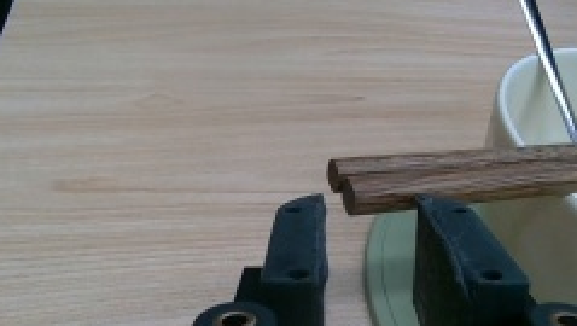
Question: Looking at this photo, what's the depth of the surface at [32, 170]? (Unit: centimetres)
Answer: 20.5 centimetres

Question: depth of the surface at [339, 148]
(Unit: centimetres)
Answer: 23.9 centimetres

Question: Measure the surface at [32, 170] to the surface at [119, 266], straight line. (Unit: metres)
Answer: 0.061 metres

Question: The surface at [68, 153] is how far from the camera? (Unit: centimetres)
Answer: 21.5 centimetres

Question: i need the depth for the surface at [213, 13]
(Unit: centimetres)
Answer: 33.1 centimetres

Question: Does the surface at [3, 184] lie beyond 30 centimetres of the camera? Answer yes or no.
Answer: No

